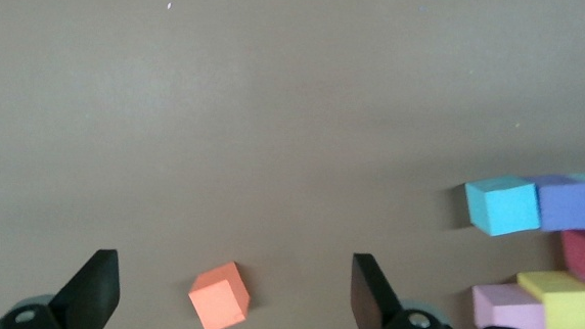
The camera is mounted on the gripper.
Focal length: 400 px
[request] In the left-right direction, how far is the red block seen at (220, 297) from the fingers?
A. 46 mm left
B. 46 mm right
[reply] A.
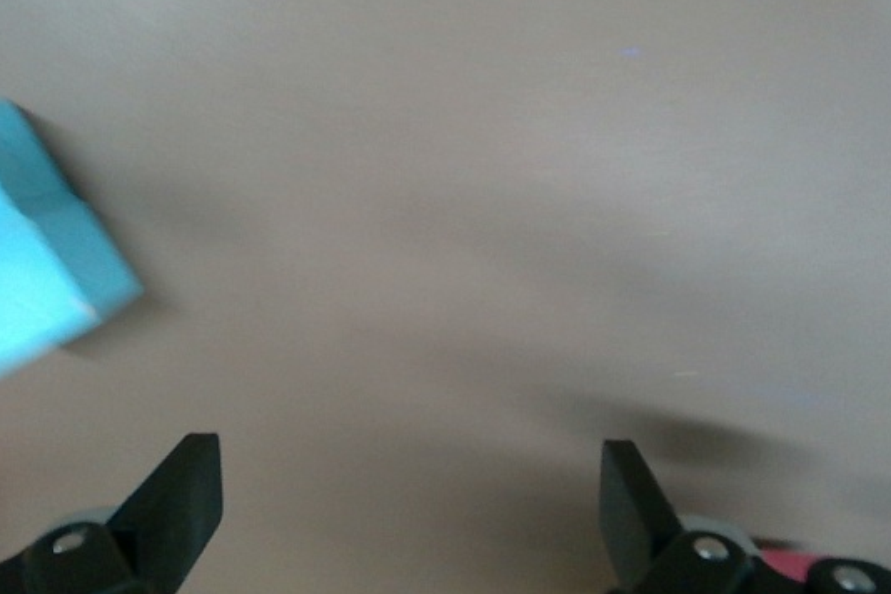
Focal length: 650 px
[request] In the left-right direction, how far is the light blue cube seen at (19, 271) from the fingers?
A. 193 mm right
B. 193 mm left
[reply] B.
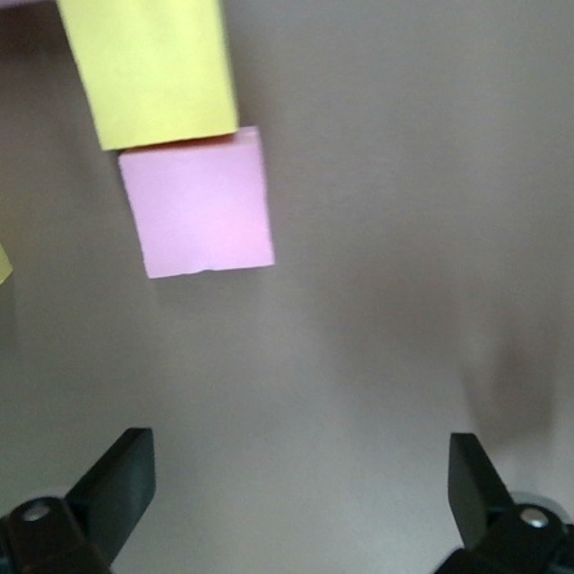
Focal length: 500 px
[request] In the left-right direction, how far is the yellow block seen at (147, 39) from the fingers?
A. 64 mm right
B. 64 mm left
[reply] B.
